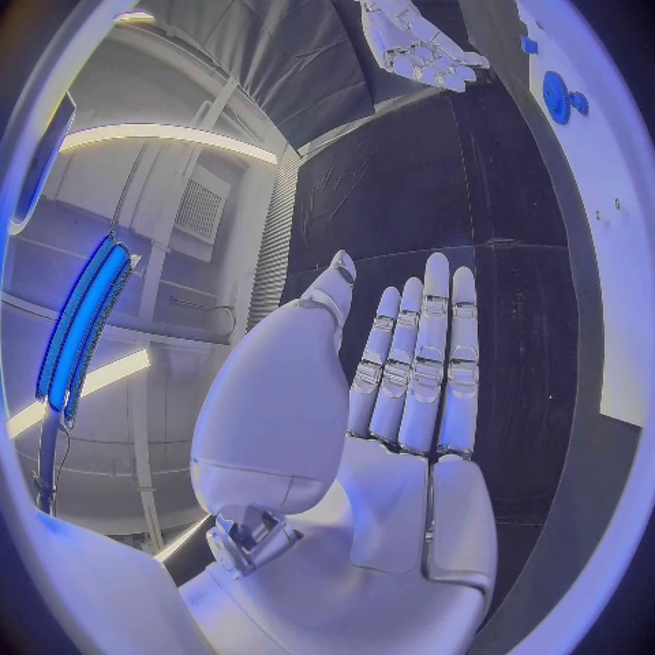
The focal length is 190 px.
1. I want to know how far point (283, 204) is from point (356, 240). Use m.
around 0.84m
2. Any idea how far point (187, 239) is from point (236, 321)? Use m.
around 0.93m
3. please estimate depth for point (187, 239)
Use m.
around 1.52m
